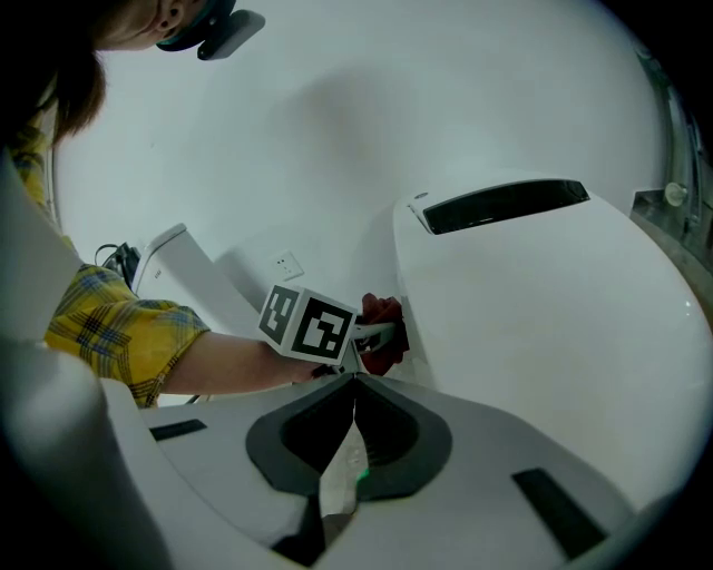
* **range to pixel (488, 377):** 0.082 m
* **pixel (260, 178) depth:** 0.331 m
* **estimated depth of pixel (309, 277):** 0.508 m
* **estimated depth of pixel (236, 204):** 0.367 m
